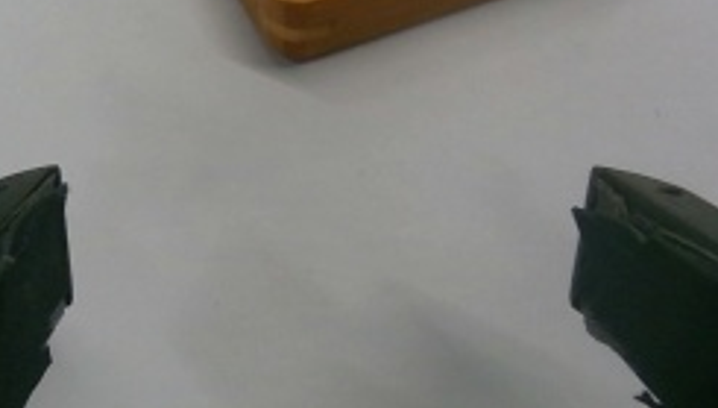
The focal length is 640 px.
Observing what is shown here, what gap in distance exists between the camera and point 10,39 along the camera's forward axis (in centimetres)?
15.2

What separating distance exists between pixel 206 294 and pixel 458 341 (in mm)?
51

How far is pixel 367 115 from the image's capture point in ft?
0.506

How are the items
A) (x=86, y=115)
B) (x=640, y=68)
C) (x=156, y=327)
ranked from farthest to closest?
(x=640, y=68) → (x=86, y=115) → (x=156, y=327)

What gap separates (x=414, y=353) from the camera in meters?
0.130

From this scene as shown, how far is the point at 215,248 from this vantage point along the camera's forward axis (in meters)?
0.134

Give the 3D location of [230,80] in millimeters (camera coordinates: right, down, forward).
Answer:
(-32, -31, 155)

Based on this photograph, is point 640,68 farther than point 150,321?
Yes

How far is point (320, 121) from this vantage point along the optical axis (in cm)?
15.2

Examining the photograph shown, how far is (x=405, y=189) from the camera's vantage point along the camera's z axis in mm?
146

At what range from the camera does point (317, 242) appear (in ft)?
0.451

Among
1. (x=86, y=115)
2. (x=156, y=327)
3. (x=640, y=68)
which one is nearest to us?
(x=156, y=327)

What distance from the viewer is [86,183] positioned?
13.7cm

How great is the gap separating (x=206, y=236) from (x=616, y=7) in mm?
127

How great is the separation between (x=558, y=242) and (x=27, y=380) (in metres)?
0.109

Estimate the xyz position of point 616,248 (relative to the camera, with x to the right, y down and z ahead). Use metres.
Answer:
(0.033, 0.006, 0.088)

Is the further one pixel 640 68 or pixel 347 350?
pixel 640 68

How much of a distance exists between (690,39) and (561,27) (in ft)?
0.108

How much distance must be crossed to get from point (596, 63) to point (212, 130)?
0.099 metres

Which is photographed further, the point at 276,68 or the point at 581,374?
the point at 276,68

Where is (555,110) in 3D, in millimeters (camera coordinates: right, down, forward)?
(47, -23, 162)

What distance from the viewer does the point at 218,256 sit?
0.436 feet
